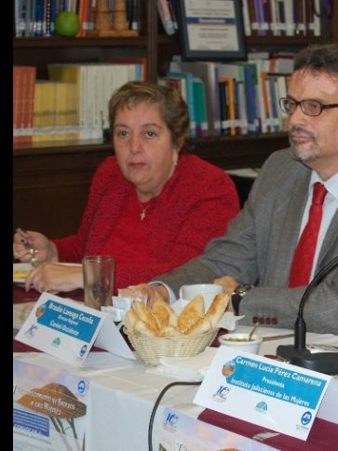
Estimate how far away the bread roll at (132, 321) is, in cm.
203.1
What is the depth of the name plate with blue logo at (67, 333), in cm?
214.3
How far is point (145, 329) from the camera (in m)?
2.020
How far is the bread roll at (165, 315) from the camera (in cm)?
207.8
